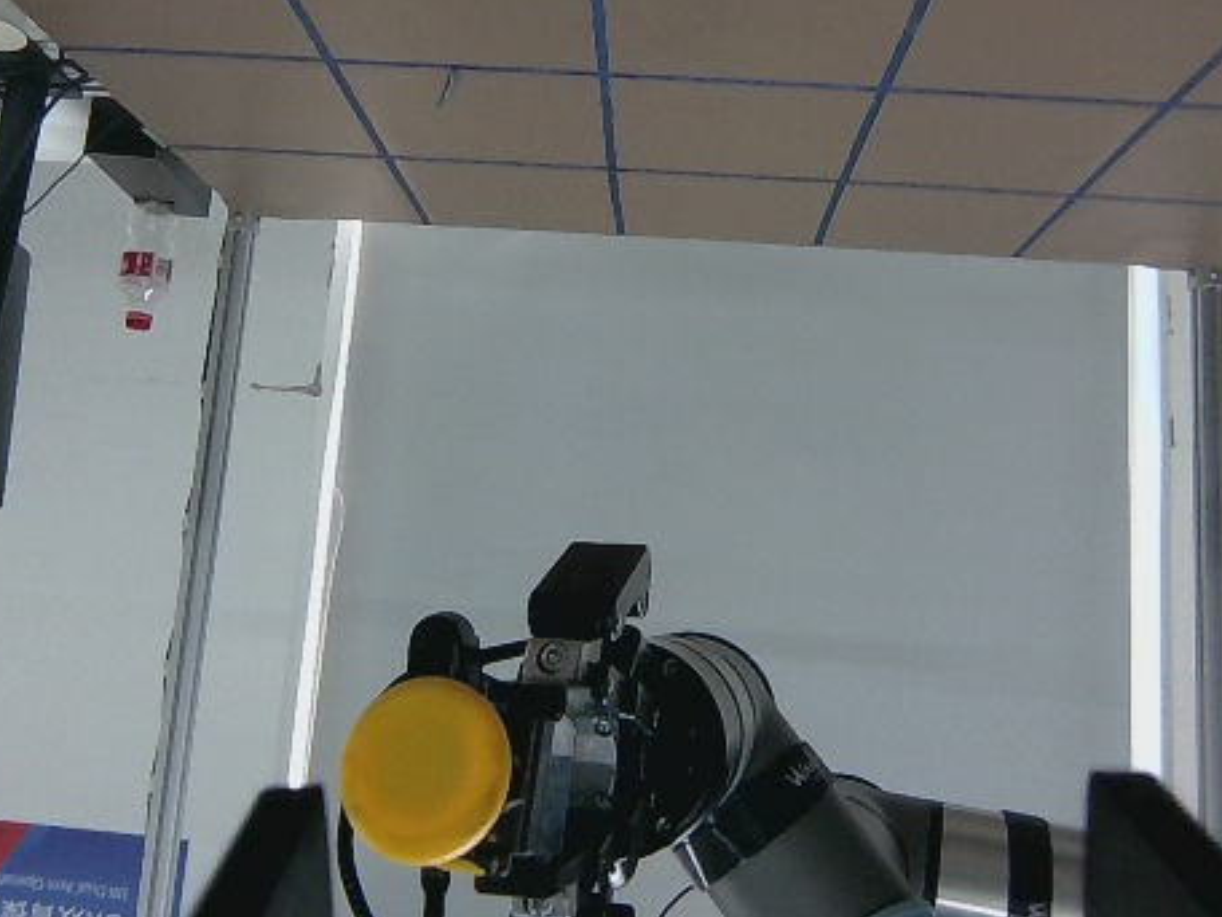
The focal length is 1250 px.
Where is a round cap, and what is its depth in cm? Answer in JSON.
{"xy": [427, 760], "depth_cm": 41.3}
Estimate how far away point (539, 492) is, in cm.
268.8
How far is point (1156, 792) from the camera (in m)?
0.14
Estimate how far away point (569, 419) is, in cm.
271.1
